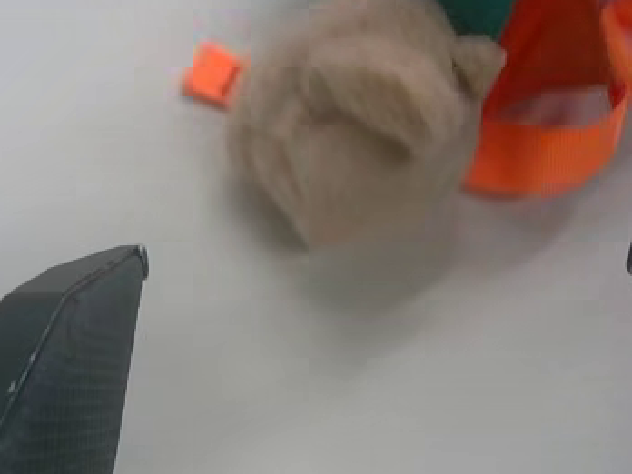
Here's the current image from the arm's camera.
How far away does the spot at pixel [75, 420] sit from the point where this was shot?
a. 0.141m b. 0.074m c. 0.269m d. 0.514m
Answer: b
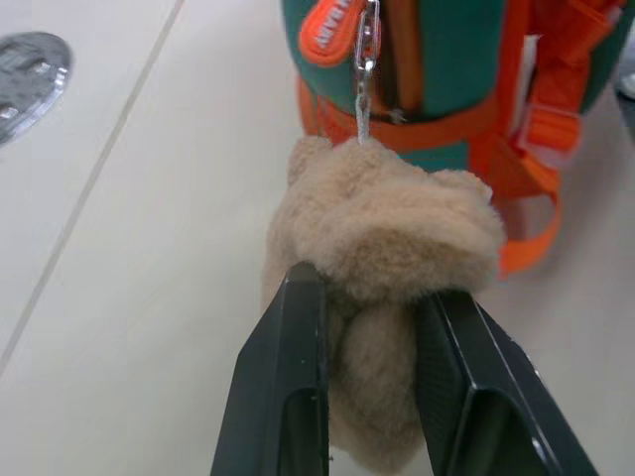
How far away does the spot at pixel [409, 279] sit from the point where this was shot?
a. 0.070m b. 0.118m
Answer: a
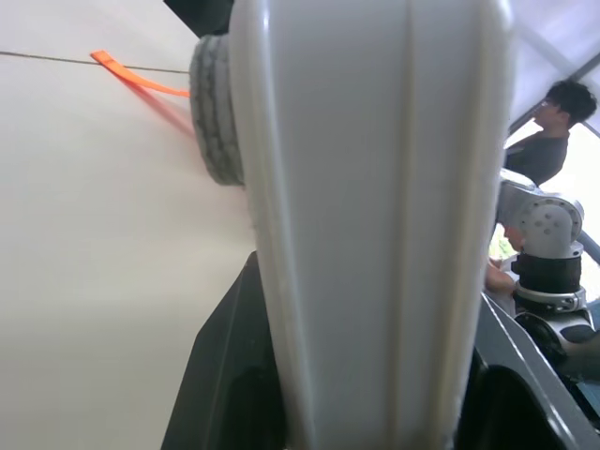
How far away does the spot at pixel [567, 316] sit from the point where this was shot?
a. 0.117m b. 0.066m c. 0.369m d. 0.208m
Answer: c
